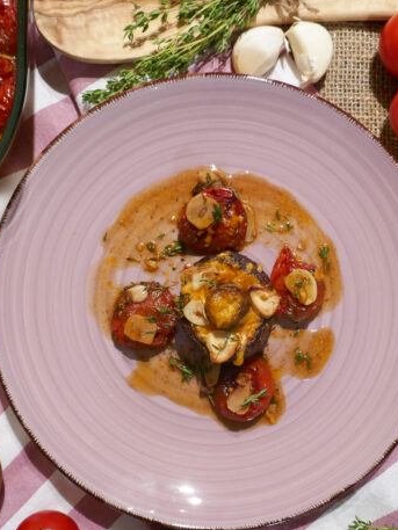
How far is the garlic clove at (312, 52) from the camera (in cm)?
38.2
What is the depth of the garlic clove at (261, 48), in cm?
38.1
